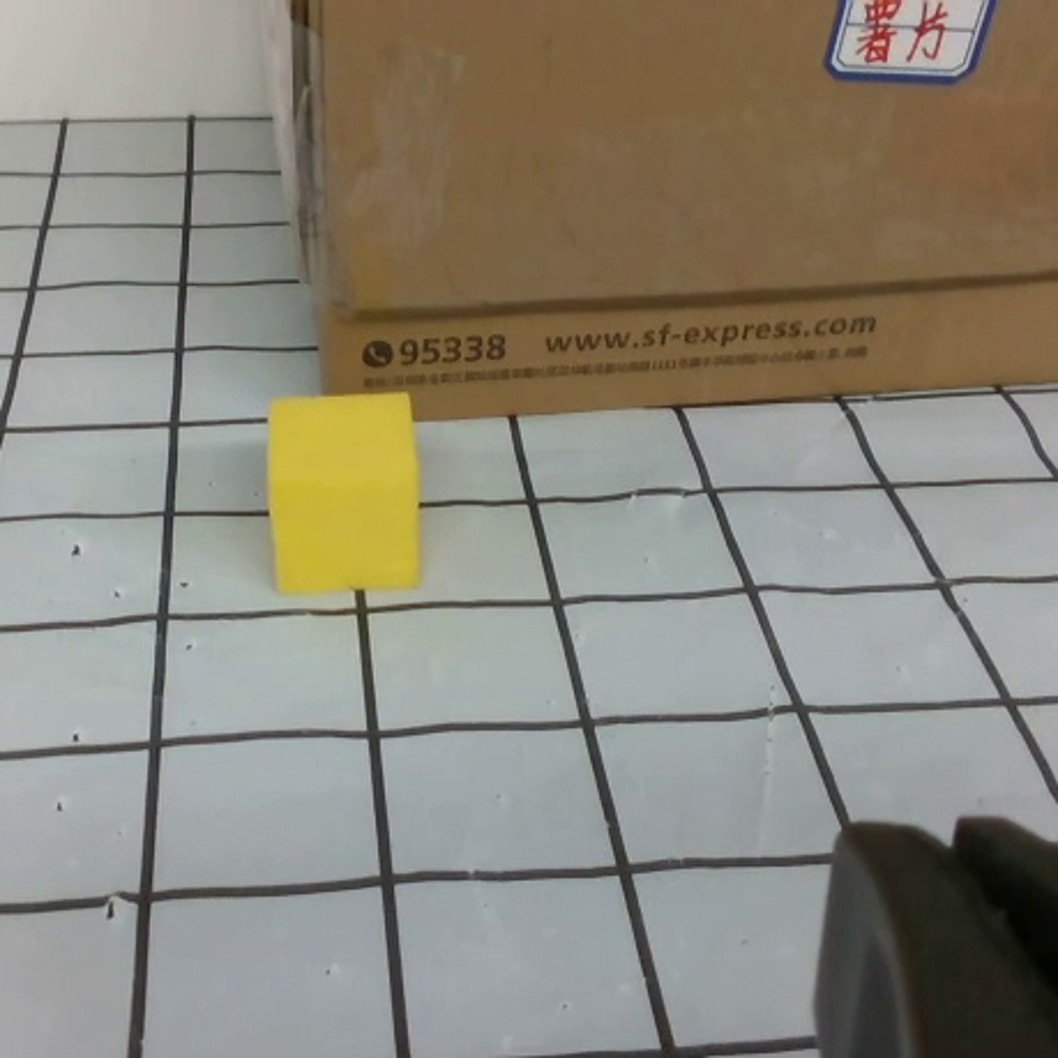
gripper aperture needed for the yellow cube?

about 1.4 inches

